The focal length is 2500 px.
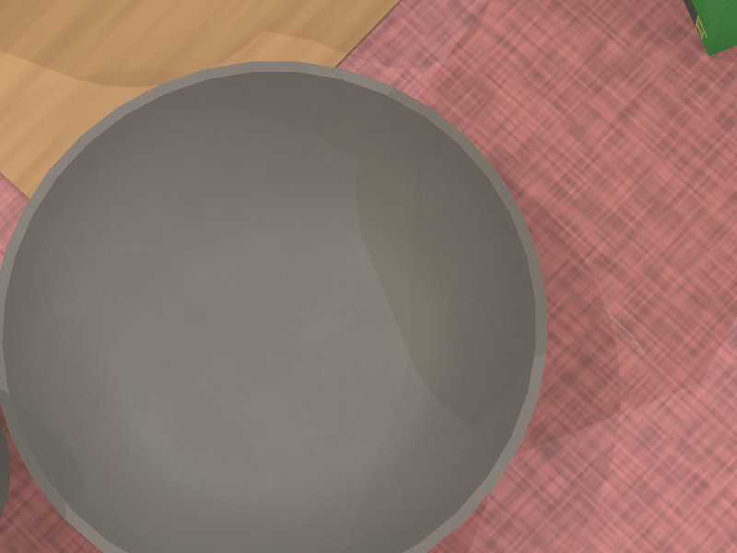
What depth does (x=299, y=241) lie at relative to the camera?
688 mm

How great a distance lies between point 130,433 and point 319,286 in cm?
6.5

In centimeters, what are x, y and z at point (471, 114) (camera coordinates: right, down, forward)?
(2.9, -4.5, 70.2)

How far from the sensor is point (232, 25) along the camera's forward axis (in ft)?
2.33

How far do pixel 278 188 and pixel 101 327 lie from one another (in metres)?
0.06

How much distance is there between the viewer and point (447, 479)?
655mm

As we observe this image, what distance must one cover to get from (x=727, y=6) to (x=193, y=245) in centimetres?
15.9

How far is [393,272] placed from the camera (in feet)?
2.25

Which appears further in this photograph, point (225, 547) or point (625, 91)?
point (625, 91)

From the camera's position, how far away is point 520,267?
65.8 centimetres

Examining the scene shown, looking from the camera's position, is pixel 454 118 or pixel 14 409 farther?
pixel 454 118

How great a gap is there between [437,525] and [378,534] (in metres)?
0.02

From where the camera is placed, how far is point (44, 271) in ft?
2.20

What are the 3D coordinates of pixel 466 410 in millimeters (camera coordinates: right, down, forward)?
(26, 36, 664)

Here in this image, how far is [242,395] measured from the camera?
0.68m

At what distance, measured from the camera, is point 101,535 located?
64.0cm
